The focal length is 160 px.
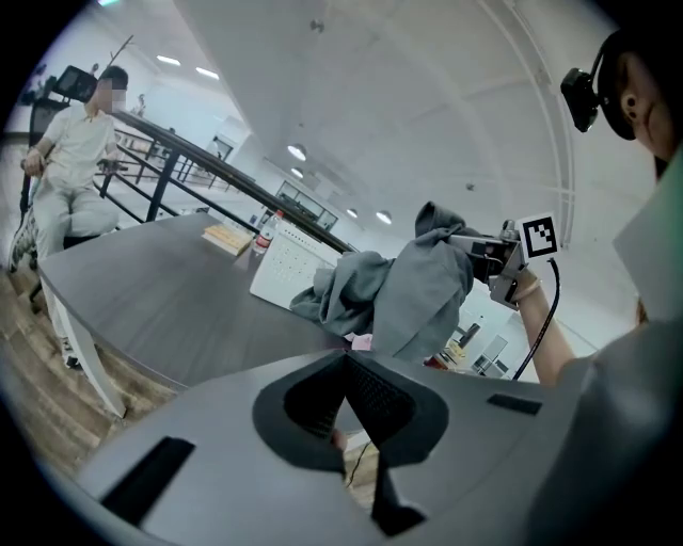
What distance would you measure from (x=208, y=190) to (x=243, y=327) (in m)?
5.379

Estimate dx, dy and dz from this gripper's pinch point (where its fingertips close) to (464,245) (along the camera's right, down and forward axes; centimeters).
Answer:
(19.7, -9.7, 12.6)

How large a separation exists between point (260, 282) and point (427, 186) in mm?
4418

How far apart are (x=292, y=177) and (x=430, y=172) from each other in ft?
16.366

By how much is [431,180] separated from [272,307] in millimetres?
4283

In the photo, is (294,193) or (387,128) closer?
(387,128)

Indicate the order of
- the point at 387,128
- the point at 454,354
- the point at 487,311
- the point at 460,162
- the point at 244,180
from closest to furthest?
the point at 244,180
the point at 454,354
the point at 460,162
the point at 387,128
the point at 487,311

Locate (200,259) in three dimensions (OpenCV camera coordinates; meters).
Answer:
(-0.442, -0.037, 0.400)

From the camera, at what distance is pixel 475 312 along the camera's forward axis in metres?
3.971

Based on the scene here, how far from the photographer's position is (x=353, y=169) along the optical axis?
4.641 metres

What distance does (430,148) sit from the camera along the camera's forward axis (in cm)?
256.6

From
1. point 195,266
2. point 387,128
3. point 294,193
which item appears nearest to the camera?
point 195,266

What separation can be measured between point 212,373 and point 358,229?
22.076 ft

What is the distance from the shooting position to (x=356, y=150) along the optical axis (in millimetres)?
3840

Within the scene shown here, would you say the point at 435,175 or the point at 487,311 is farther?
the point at 487,311

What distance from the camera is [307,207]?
6.159m

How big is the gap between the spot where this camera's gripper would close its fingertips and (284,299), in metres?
0.428

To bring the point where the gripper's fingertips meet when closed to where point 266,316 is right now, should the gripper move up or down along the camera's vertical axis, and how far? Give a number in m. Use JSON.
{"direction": "down", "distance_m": 0.071}

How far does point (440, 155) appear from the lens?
2.540 meters

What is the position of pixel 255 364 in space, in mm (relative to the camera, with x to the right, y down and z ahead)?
(-174, 183, 270)

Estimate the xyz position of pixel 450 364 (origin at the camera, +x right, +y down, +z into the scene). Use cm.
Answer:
(100.1, 87.0, 123.2)

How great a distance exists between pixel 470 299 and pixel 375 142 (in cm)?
513.8

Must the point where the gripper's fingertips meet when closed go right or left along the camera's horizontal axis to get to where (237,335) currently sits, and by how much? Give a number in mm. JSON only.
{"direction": "left", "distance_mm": 237}

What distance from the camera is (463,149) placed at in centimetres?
209.3

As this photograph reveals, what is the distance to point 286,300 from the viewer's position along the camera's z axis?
19.44 inches

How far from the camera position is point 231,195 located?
469.4cm

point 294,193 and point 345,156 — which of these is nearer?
point 345,156
